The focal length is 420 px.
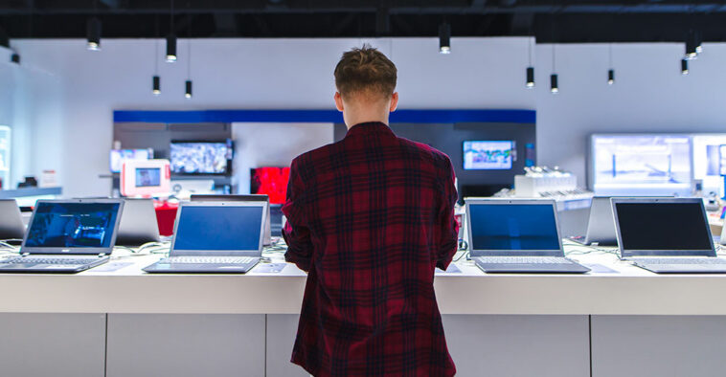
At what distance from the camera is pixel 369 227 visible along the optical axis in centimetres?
112

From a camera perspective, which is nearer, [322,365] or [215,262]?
[322,365]

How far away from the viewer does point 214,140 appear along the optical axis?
6965 mm

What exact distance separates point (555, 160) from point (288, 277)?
21.7 feet

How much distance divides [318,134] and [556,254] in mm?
5455

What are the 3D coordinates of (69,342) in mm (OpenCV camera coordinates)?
(-1405, 736, 2033)

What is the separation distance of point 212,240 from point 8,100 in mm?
6963

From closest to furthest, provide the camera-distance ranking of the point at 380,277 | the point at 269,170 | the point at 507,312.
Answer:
the point at 380,277 → the point at 507,312 → the point at 269,170

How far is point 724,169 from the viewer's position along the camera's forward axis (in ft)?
23.3

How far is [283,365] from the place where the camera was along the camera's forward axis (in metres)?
2.00

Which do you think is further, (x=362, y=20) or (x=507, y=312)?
(x=362, y=20)

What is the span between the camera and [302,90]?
23.5ft

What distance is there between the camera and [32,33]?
7.33m

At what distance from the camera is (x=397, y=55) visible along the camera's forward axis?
23.6 feet

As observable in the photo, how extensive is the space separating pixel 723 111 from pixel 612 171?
2287 millimetres

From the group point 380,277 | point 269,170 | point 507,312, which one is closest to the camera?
point 380,277

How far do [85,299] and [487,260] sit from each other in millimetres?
1725

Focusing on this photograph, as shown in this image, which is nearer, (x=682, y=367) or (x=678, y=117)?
(x=682, y=367)

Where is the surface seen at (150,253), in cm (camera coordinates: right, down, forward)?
(-112, 34, 225)

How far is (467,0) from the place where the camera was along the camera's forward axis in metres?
5.96

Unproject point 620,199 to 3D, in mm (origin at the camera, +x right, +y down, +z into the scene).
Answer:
(1252, 54, 2068)

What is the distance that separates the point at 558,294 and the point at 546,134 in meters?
6.12

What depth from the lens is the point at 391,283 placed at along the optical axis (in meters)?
1.13
